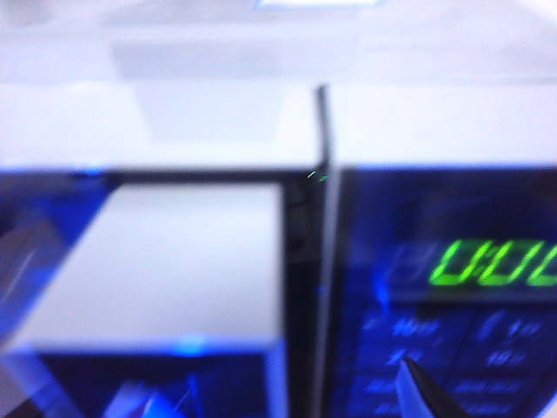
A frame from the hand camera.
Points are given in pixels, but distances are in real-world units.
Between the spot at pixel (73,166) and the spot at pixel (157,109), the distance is 2 cm.
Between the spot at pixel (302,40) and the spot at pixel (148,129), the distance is 6 cm.
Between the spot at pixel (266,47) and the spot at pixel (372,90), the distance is 4 cm.
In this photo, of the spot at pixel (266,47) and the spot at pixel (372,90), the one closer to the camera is the spot at pixel (372,90).
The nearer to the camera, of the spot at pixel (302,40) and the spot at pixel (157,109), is the spot at pixel (157,109).
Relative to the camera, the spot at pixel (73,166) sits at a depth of 8 cm.
